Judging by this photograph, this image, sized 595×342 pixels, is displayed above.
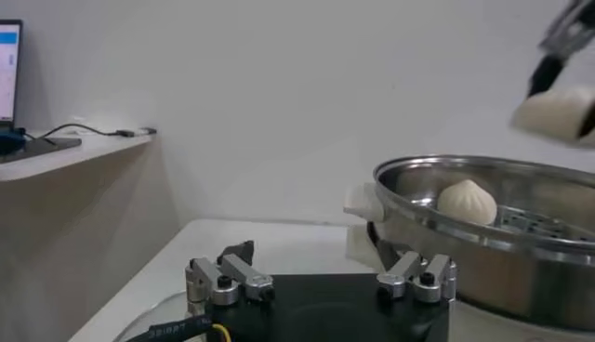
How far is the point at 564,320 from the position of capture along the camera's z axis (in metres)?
0.226

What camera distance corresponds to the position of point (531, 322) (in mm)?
233

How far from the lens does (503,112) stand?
0.631 m

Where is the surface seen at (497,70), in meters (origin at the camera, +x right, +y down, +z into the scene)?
(0.398, -0.209, 0.610)

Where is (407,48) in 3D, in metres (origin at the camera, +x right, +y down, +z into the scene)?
(0.218, -0.254, 0.617)

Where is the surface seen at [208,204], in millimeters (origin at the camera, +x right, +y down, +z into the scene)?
(-229, 77, 762)

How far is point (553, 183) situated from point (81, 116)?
3.104 ft

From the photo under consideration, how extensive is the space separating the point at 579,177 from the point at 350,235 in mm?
306

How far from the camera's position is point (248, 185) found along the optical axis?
73.7cm

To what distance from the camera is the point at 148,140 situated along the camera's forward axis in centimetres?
69.9

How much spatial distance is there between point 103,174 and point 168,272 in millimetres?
386

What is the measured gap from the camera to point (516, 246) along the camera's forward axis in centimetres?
22.6

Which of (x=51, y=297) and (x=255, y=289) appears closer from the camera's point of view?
(x=255, y=289)

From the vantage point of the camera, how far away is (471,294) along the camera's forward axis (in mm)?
254

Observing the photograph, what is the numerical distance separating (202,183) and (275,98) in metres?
0.276

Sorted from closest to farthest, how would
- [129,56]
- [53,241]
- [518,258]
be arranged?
[518,258]
[129,56]
[53,241]

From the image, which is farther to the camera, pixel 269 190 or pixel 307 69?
pixel 269 190

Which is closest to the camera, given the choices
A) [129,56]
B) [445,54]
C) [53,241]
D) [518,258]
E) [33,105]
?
[518,258]

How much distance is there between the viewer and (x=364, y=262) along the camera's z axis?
35.8 centimetres

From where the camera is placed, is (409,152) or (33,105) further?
(33,105)

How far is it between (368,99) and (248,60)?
271mm

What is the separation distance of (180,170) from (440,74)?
0.622 metres

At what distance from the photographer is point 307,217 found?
29.36 inches
